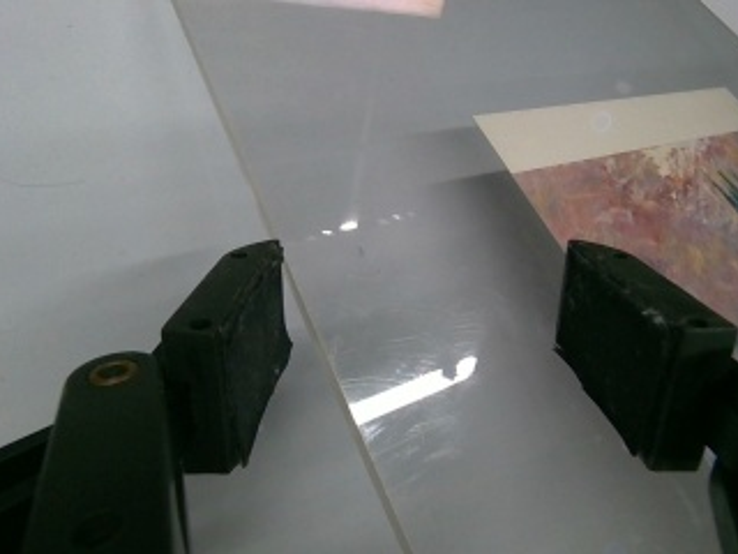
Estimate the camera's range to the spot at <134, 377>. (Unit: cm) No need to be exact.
About 7 centimeters
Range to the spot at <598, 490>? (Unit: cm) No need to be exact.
About 14 centimeters
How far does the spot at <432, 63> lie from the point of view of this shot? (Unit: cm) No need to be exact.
About 18 centimeters
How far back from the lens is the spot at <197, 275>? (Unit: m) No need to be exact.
About 0.12 meters
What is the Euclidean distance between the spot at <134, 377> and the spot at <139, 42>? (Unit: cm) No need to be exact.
About 11 centimeters
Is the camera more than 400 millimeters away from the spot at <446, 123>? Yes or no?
No
